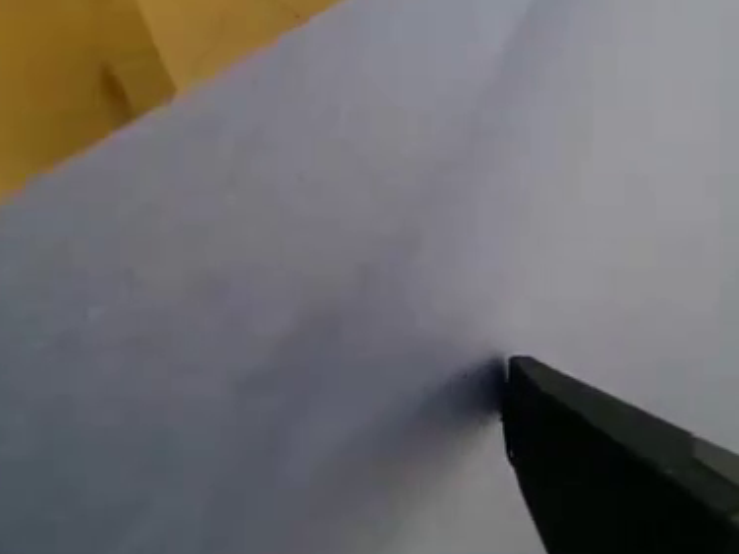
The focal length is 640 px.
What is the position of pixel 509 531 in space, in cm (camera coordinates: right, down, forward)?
(2.5, 4.7, 11.9)

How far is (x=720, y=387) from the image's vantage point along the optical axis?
136 mm

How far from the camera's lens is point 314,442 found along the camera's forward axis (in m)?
0.099

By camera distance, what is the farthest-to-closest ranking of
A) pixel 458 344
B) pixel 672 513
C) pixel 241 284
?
1. pixel 458 344
2. pixel 241 284
3. pixel 672 513

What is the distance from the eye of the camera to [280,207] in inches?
3.66

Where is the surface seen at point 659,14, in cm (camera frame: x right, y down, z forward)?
(5.6, -5.1, 12.8)

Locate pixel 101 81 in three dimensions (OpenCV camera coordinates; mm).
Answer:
(-47, -34, 107)

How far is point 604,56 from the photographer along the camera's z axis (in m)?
0.123

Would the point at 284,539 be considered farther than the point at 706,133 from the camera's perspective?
No

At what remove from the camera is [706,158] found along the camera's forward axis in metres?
0.133

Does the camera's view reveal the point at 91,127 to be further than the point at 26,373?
Yes

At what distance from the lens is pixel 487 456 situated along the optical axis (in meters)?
0.116

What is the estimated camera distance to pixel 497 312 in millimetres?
113

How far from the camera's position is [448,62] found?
10.8cm

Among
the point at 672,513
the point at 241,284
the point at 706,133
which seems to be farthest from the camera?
the point at 706,133

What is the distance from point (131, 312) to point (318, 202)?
1.26 inches

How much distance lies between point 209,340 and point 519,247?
5.7cm

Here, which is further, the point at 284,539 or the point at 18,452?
the point at 284,539

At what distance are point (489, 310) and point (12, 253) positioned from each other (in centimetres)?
7.5

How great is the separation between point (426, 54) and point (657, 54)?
5.1 cm

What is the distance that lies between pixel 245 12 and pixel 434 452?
0.085m

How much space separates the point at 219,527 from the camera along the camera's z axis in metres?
0.091

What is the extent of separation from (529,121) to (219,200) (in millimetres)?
58
